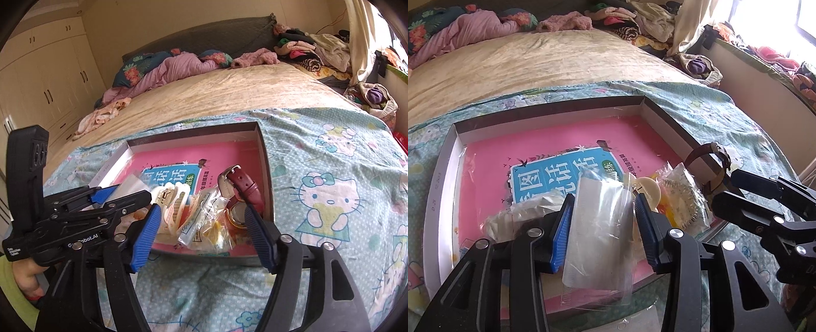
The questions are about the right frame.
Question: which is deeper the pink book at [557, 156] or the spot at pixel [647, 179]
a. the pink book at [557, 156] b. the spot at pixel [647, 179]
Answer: a.

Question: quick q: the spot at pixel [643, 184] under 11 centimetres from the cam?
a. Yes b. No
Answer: b.

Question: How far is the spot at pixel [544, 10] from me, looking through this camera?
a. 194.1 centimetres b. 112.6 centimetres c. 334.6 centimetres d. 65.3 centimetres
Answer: b.

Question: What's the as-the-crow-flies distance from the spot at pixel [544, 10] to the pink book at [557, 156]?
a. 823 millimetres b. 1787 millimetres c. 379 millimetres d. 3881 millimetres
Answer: b.

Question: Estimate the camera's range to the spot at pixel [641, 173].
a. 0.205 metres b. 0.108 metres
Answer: a.

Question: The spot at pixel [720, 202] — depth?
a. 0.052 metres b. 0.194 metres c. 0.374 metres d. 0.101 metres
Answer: d.

